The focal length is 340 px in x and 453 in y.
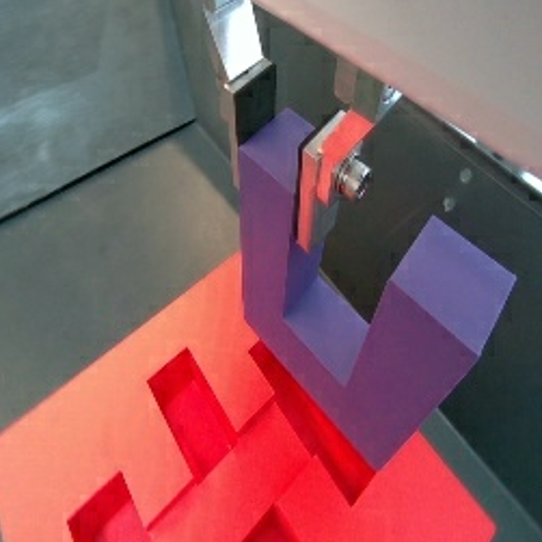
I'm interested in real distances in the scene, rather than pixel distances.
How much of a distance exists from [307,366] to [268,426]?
7.2 cm

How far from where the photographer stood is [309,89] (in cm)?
31.3

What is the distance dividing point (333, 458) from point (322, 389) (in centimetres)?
10.2

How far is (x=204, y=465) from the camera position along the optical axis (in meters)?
0.257

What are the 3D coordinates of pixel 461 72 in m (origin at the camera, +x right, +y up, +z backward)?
(0.035, 0.028, -0.063)

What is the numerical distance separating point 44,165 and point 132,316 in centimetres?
18.5

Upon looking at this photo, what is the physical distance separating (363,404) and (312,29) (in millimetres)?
124

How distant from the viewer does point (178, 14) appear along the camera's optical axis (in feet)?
1.425

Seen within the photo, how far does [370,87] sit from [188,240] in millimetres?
294

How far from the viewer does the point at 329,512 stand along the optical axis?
20.6 centimetres

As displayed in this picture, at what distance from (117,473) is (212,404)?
0.246ft

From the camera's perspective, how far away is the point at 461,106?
0.215 feet

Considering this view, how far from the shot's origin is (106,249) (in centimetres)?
35.4

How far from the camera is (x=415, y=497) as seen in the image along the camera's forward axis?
21.4cm

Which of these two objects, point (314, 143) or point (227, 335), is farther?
point (227, 335)

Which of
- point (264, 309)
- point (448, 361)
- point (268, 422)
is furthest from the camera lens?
point (268, 422)

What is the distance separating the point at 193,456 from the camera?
25.9 cm

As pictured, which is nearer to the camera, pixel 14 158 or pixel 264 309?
pixel 264 309

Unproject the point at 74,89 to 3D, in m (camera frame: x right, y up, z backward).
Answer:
(-0.233, 0.162, -0.391)

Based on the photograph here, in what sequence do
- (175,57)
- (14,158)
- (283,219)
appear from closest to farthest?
1. (283,219)
2. (14,158)
3. (175,57)

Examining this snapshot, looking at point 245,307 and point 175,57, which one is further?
point 175,57

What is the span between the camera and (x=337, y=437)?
0.264m

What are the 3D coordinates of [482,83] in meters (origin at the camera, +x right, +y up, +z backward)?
(0.038, 0.026, -0.061)
